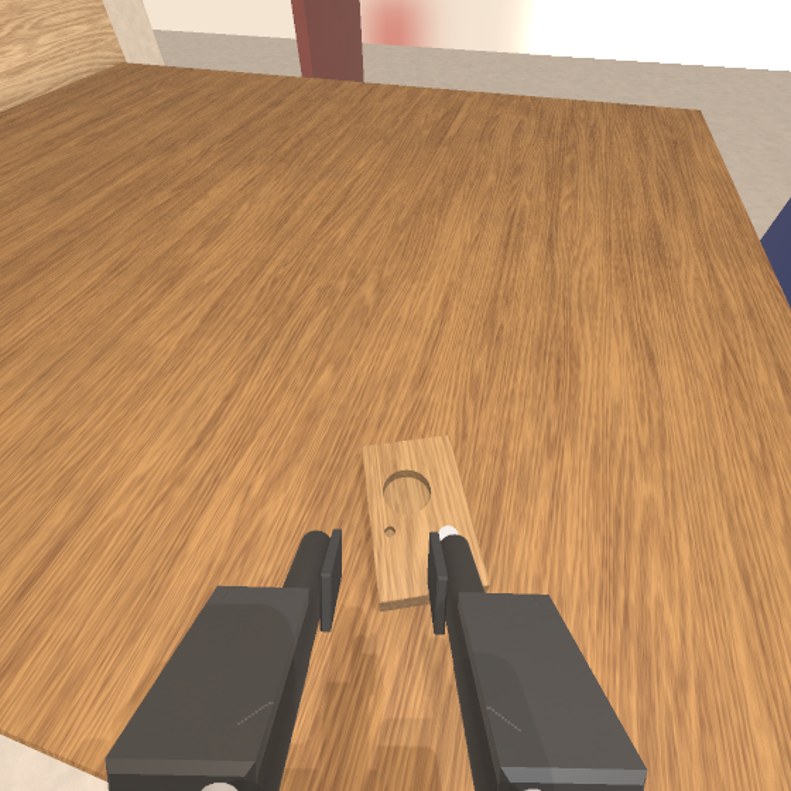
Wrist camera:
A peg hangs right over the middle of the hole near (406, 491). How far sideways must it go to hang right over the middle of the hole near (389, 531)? Approx. 28 mm
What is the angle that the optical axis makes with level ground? Approx. 51°
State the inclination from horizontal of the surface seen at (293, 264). Approx. 0°
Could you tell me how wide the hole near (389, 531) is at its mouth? Approx. 7 mm
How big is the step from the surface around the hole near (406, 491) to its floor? Approx. 10 mm
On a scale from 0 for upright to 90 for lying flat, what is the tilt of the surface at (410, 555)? Approx. 90°
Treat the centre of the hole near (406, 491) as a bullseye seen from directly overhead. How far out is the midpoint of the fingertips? Approx. 84 mm
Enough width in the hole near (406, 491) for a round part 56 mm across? No
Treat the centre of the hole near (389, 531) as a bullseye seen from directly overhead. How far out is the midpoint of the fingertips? Approx. 57 mm
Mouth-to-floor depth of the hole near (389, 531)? Approx. 5 mm
